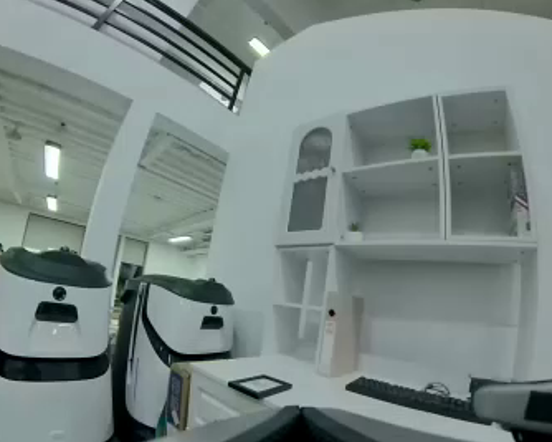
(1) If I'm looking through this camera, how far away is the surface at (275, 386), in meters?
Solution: Approximately 0.59 m
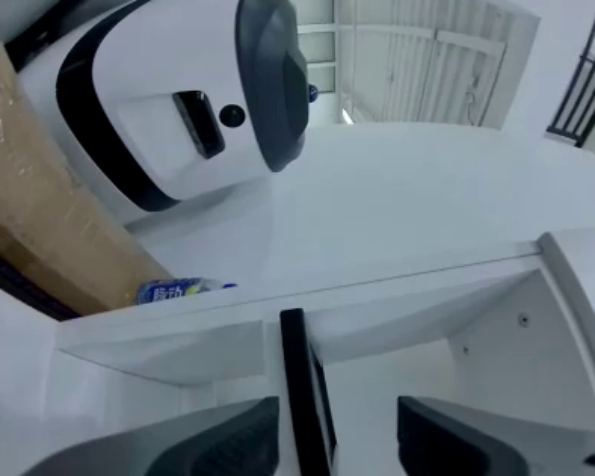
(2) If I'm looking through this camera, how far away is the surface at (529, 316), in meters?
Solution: Approximately 0.14 m
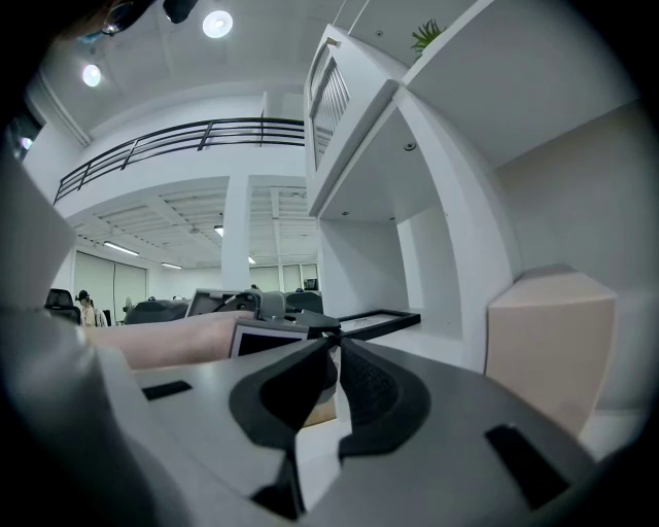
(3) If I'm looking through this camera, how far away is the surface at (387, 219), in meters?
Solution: Approximately 0.36 m
